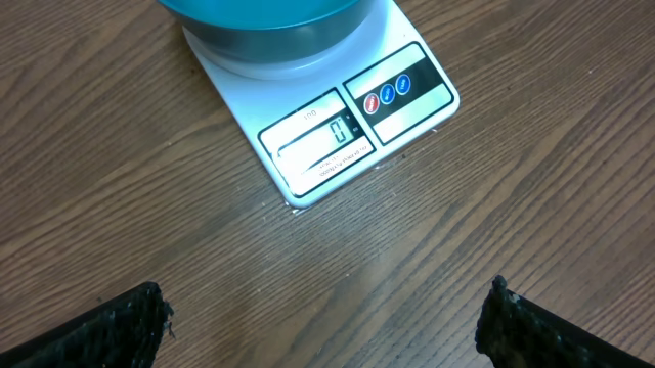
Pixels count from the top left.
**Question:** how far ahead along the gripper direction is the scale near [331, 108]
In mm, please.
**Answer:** Roughly 169 millimeters.

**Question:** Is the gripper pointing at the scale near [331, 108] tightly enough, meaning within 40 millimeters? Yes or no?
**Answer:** Yes.

